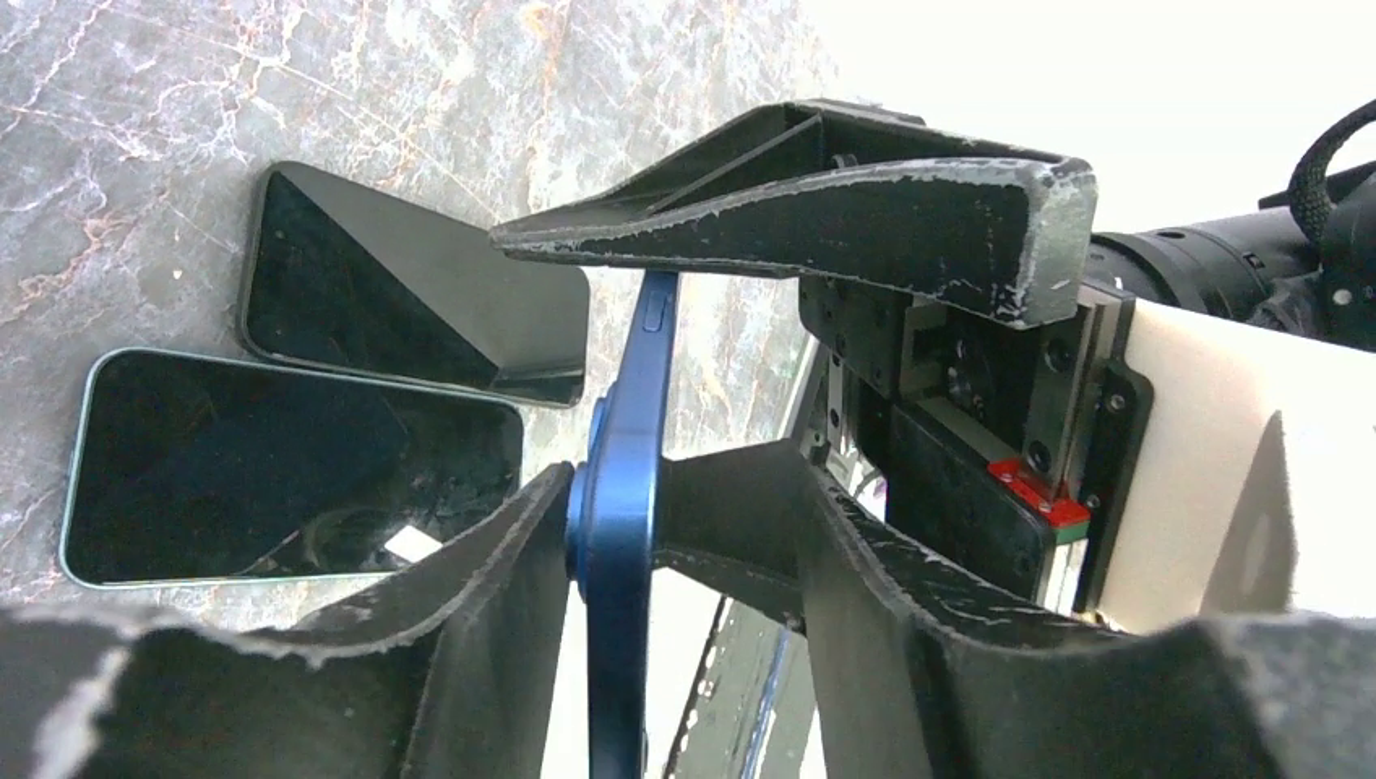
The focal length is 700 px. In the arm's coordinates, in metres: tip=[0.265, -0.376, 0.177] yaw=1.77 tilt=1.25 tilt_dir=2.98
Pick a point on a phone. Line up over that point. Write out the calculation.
Phone: at (265, 471)
Where the gripper would land: (374, 507)
Gap right in the picture ≈ -0.038 m
Gap up in the picture ≈ 0.011 m
Picture right, in the arm's axes = (cos(yaw), sin(yaw)) = (cos(1.77), sin(1.77)) = (-0.198, 0.980)
Picture up, in the arm's axes = (-sin(yaw), cos(yaw)) = (-0.980, -0.198)
Move = gap right × picture right + gap up × picture up = -0.038 × (-0.198, 0.980) + 0.011 × (-0.980, -0.198) = (-0.003, -0.039) m
Goal = tip + move = (0.265, -0.376) + (-0.003, -0.039) = (0.262, -0.415) m
Distance to move = √((-0.003)² + (-0.039)²) = 0.039 m
Lined up to begin with (within 0.02 m)? 0.039 ≥ 0.02, so no
